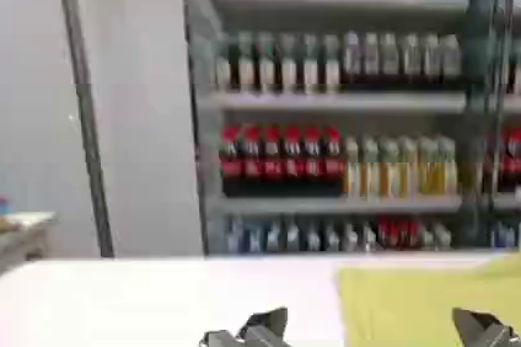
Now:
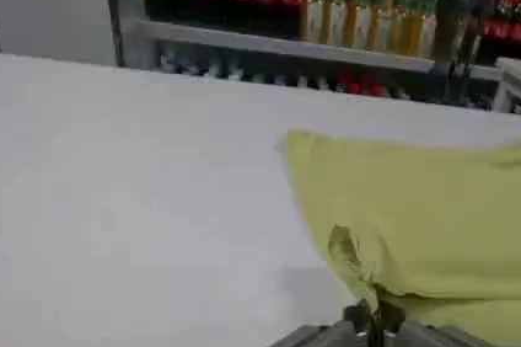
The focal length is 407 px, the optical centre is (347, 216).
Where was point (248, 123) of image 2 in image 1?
[314, 295]
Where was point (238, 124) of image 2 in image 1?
[308, 297]
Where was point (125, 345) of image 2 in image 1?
out of view
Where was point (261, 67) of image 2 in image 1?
[314, 222]
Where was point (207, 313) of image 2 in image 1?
out of view
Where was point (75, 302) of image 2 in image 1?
out of view
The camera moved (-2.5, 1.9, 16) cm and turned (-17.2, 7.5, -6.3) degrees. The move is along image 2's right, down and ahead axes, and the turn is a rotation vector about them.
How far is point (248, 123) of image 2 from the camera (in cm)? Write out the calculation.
In image 1: (314, 295)
Lens distortion: small
Corrected for the turn = (314, 295) rotated by (17.2, -7.5, 6.3) degrees = (258, 165)
Parallax in y = 165 − 123 = 42 px
Pixels from centre = 165 − 216 = -51 px
Depth = (focal length × move down − pixels from centre × move ahead) ÷ parallax = (407 × 1.9 − (-51) × 16) ÷ 42 = (773.3 − (-816)) ÷ 42 = 1589.3 ÷ 42 = 37.8 cm
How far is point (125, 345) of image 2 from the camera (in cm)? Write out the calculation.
In image 1: out of view, so can't triangulate
Estimated depth ≈ 18.0 cm
